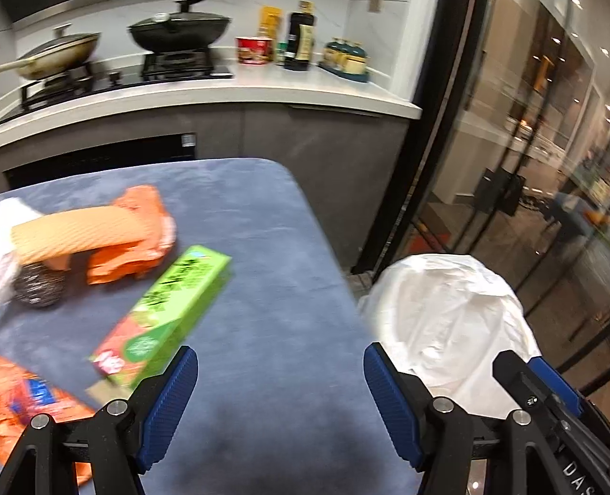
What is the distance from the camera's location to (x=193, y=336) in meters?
0.229

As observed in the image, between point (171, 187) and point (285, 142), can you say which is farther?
point (285, 142)

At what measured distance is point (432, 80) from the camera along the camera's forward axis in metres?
0.746

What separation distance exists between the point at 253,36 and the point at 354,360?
121.3cm

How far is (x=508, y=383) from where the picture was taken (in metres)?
0.116

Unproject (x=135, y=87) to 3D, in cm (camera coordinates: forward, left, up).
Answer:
(56.8, 41.3, 41.7)

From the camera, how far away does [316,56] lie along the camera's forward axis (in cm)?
108.6

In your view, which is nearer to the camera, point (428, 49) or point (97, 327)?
point (97, 327)

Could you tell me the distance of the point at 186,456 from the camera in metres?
0.156

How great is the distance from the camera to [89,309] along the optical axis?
0.717 feet

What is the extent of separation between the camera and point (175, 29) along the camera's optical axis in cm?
56.2

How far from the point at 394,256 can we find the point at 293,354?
0.906 m

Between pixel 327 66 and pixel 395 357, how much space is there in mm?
1100

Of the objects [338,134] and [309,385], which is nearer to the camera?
[309,385]

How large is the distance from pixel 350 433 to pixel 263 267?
18.3cm

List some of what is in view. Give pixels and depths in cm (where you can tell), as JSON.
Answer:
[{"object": "green box", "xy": [164, 318], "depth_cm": 20.5}, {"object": "orange wrapper", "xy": [16, 403]}, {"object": "blue-grey table", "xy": [268, 256], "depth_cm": 31.6}, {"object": "steel scourer", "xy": [38, 287], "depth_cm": 18.4}, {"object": "kitchen counter", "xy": [229, 85], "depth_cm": 60.9}, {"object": "ridged tan sponge", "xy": [72, 234], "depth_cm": 19.2}]

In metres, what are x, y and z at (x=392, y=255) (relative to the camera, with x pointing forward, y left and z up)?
(1.081, -0.335, -0.028)

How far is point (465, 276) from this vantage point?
0.369 meters
